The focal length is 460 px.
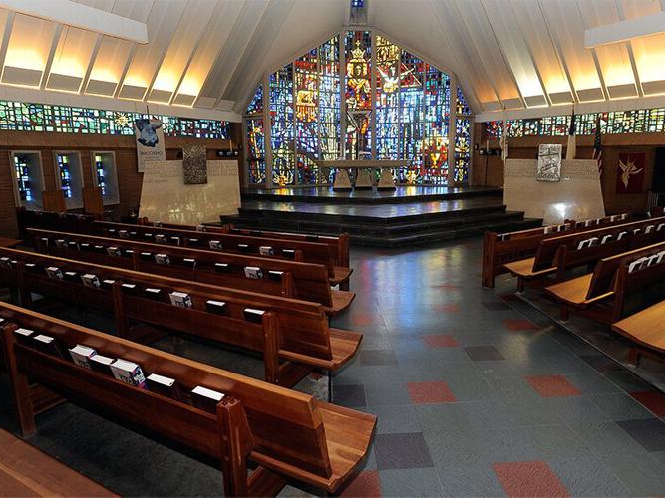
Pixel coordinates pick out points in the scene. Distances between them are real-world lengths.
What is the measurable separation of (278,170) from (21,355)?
46.6ft

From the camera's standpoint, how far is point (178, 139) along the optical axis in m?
13.8

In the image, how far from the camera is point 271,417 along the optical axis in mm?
1566

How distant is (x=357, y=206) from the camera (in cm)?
1031

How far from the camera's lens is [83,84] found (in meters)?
11.1

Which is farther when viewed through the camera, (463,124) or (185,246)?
(463,124)

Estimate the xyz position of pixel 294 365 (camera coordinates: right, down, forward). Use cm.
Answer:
(-23, 71, 283)

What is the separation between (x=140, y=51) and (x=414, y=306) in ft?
34.0

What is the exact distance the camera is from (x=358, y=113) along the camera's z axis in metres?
16.1

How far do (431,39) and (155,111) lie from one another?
8946 mm

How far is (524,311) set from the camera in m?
4.45

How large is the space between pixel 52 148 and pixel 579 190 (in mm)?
11508

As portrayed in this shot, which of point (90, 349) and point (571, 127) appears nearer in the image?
point (90, 349)

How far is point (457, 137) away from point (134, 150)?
1050 cm

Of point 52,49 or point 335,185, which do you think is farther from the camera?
point 335,185

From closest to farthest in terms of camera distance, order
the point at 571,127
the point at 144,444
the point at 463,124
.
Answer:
1. the point at 144,444
2. the point at 571,127
3. the point at 463,124

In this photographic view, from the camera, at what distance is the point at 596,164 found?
336 inches

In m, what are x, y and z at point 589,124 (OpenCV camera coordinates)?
(7.41, -3.57, 12.73)

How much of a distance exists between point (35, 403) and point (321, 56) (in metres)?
15.6

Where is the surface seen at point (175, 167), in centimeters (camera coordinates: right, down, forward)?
(-315, -164, 944)

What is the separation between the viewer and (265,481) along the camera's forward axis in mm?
1812

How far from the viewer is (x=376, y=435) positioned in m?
2.44

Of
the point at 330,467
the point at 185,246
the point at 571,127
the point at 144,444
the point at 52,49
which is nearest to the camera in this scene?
the point at 330,467
